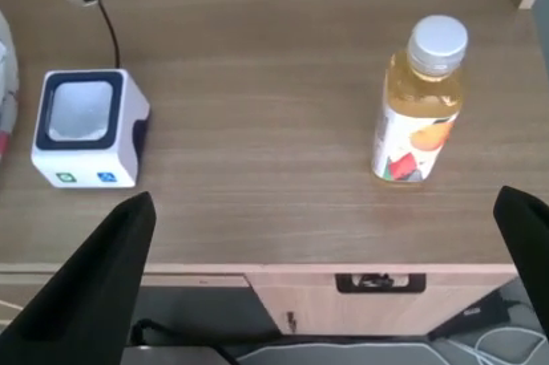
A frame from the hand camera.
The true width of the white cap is 1.5 inches.
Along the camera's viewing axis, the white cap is 11.9 inches out.
